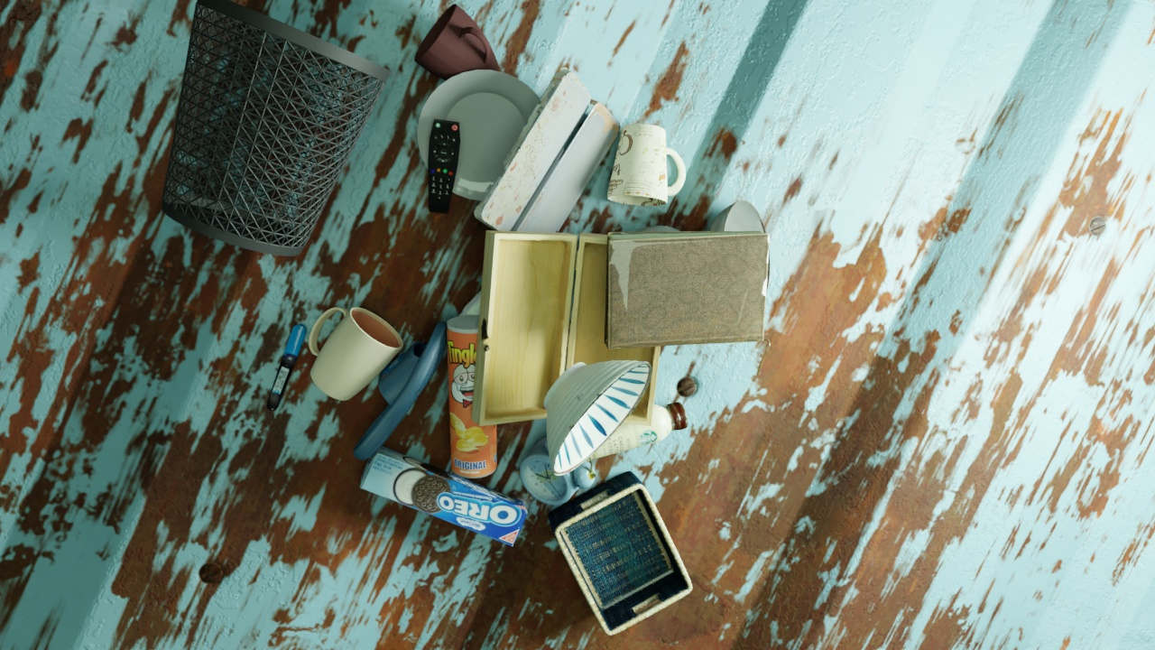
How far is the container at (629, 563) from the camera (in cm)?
118.8
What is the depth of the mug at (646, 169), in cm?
112.6
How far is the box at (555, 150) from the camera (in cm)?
107.0
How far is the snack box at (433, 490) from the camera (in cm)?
113.8
